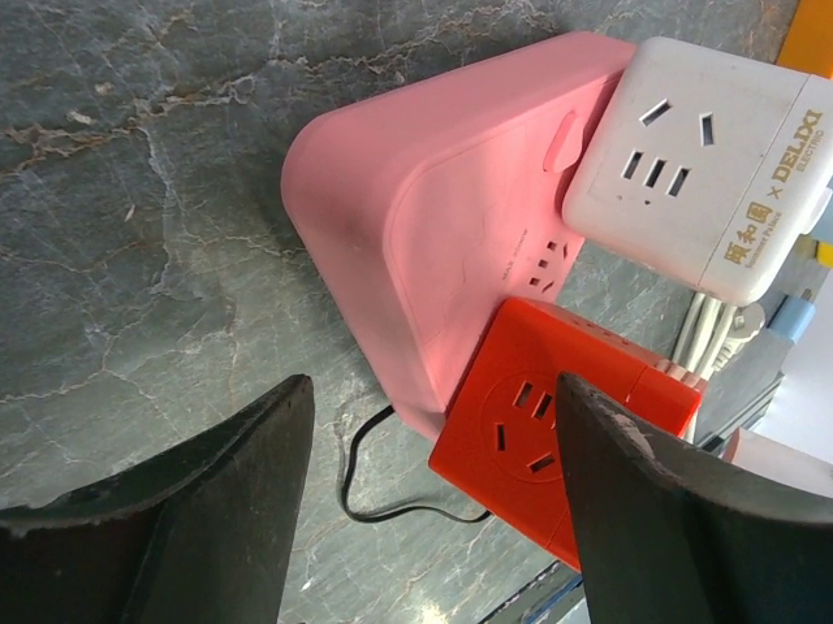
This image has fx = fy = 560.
From the wrist camera's view, if the gripper slides right, is it moving toward or away from the plug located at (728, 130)?
toward
If the camera were rotated 180 degrees about its viewing axis, would the plug appear to the left of the gripper?
yes
